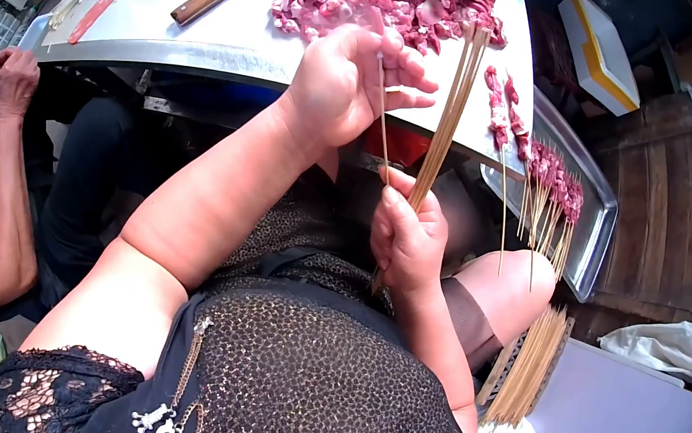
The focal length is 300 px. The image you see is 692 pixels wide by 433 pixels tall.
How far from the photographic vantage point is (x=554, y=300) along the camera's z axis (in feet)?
2.058

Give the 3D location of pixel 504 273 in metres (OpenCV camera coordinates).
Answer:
(0.233, 0.077, 0.386)

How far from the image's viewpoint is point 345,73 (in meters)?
0.202

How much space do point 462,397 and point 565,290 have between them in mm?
586

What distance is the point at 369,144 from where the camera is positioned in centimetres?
69.4

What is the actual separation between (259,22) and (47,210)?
47.0 cm

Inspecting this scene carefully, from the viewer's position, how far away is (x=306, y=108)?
21.0cm

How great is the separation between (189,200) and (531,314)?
0.424 meters

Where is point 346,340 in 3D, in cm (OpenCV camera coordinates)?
(0.2, 9.3, 21.3)

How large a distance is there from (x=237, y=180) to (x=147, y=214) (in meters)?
0.085

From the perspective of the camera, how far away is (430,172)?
263 mm

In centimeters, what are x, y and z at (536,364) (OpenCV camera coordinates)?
(51.4, 36.2, 59.3)

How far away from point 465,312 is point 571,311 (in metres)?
0.623

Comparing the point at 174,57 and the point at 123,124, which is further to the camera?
the point at 123,124

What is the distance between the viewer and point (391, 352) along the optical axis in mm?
233

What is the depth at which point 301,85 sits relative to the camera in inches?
8.03

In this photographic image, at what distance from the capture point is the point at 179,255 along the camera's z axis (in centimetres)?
21.6

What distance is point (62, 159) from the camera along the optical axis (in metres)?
0.311

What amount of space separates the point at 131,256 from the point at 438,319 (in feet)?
0.976
